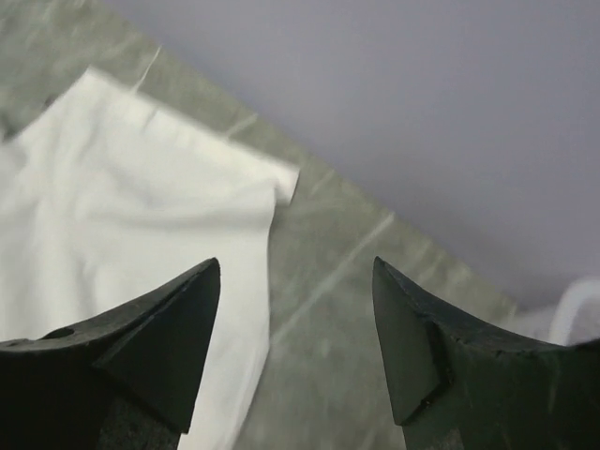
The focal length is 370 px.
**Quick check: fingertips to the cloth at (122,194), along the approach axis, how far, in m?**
0.10

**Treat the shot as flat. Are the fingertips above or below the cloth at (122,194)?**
below

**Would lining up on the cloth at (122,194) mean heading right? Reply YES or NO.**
NO

